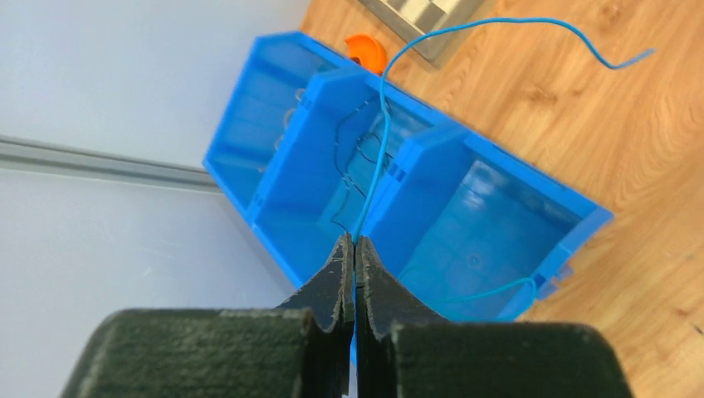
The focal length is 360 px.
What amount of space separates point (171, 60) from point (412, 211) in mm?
411

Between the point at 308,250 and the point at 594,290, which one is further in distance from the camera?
the point at 308,250

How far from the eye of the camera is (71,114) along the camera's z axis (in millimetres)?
468

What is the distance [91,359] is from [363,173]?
0.461 m

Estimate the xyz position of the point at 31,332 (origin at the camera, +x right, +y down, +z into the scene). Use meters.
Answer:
(-0.266, 0.106, 0.289)

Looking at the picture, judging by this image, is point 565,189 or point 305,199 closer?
point 565,189

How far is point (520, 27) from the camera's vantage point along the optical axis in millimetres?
378

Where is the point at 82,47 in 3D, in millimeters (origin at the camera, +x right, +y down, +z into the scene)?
(-341, -191, 438)

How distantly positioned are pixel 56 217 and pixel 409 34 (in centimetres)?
46.8

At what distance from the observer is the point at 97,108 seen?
1.585 ft

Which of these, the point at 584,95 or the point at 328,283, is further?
the point at 584,95

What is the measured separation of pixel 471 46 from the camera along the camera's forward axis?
0.412m

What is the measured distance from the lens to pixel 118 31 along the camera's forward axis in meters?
0.451

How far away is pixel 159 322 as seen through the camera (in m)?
0.033

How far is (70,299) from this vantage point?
0.331 metres

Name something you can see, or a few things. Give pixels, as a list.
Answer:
- thin blue wire [383, 153]

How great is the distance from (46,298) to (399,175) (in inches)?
13.32

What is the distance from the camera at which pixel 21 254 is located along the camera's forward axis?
1.131 ft
